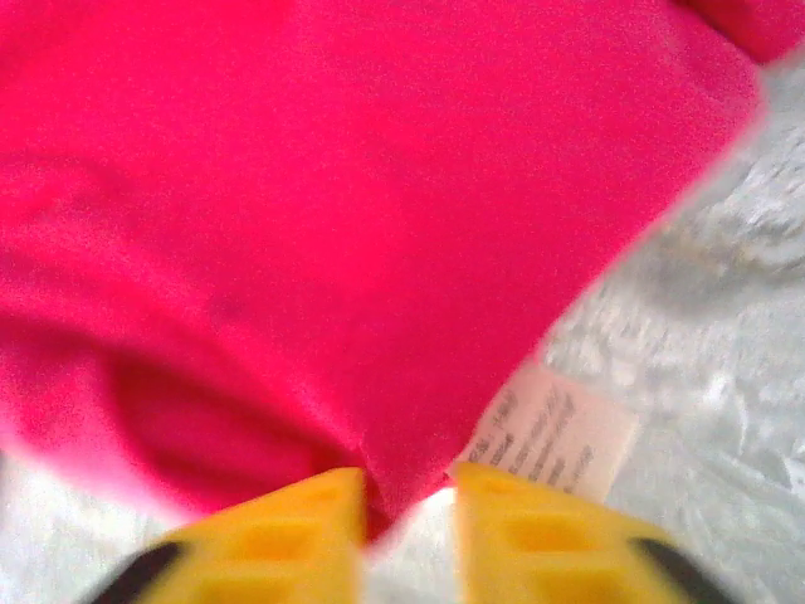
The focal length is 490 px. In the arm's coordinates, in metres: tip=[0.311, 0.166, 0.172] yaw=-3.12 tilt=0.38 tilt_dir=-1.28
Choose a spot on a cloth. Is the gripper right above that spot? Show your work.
Cloth: pixel (210, 176)
Where the gripper would land: (440, 349)
Error right in the image ≈ -0.094 m
Error up in the image ≈ 0.082 m
Image right, in the arm's axes = (cos(yaw), sin(yaw)) = (cos(-3.12), sin(-3.12)) = (-1.000, -0.022)
Image up, in the arm's axes = (-sin(yaw), cos(yaw)) = (0.022, -1.000)
Move = error right × image right + error up × image up = -0.094 × (-1.000, -0.022) + 0.082 × (0.022, -1.000) = (0.096, -0.080) m
Target = tip + move = (0.311, 0.166) + (0.096, -0.080) = (0.407, 0.086) m
Distance to move = √(0.096² + (-0.080)²) = 0.125 m
Lined up (within 0.02 m)? 0.125 ≥ 0.02, so no
